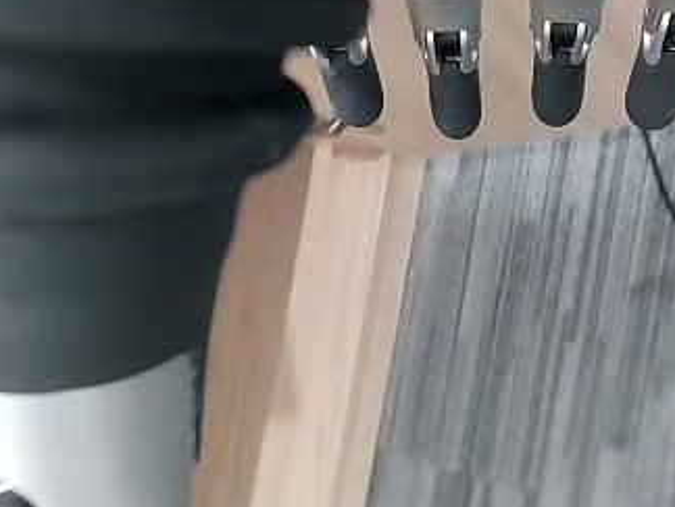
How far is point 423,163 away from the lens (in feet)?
2.526

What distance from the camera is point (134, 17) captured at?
0.047m

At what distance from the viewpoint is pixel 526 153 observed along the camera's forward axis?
27.66 inches

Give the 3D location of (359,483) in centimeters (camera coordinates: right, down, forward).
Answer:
(2.5, 26.3, 74.9)

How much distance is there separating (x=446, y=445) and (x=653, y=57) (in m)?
0.629

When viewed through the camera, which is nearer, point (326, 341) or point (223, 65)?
point (223, 65)

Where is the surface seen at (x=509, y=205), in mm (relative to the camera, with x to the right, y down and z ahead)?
(188, -53, 707)

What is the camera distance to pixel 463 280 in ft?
2.388

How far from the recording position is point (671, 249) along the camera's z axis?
598mm

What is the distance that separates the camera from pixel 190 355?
0.223ft

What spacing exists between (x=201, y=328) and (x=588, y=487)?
0.645 metres

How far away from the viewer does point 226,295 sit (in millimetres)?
839

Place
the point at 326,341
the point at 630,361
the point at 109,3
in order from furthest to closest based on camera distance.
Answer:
the point at 326,341
the point at 630,361
the point at 109,3

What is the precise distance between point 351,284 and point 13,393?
68.1 cm

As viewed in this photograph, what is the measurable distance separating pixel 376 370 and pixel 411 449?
0.326 feet

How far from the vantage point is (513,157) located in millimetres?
711

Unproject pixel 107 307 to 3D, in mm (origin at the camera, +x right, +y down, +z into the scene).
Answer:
(-18, 4, 55)

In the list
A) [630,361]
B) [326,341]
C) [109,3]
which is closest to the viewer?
[109,3]

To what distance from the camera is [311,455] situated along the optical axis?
0.735m

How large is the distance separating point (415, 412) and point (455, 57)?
641 millimetres

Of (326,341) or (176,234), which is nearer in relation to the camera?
(176,234)

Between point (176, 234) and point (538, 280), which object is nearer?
point (176, 234)
